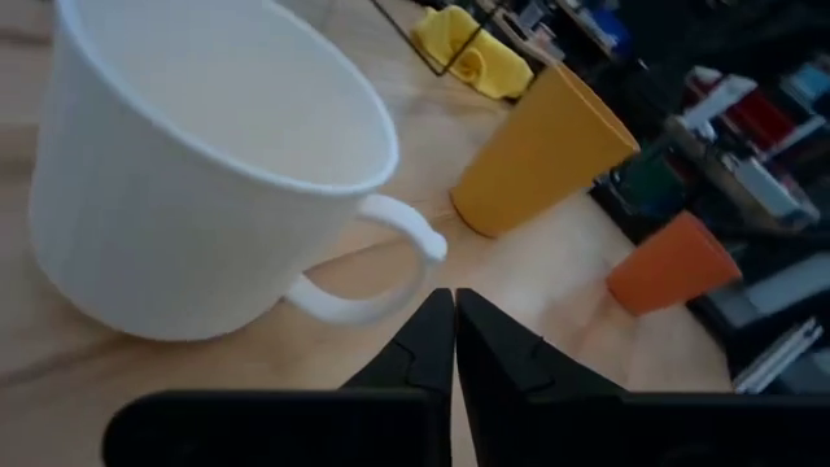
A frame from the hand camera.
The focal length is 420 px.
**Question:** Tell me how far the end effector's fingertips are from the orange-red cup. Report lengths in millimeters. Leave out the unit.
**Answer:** 383

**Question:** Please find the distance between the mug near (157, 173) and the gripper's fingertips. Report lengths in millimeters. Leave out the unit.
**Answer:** 77

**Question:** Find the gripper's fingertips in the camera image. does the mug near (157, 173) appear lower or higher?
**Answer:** higher

